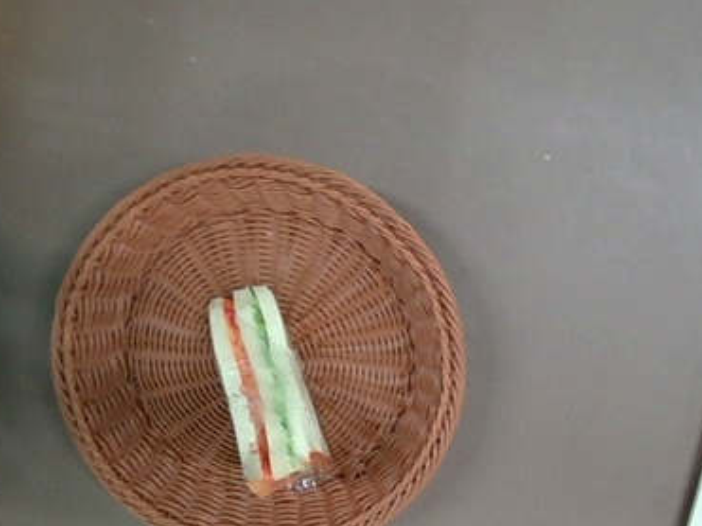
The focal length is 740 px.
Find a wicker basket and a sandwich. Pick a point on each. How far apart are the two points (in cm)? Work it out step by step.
Wicker basket: at (125, 269), depth ≈ 53.3 cm
Sandwich: at (265, 390), depth ≈ 48.9 cm
Difference across the image ≈ 14.1 cm
Depth difference = 53.3 - 48.9 = 4.4 cm
Straight-line distance = sqrt(difference across the image^2 + depth difference^2) = sqrt(14.1^2 + 4.4^2) = 14.8 cm
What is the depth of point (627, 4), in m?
0.524
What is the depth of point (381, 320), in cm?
55.4
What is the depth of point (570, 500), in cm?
60.2
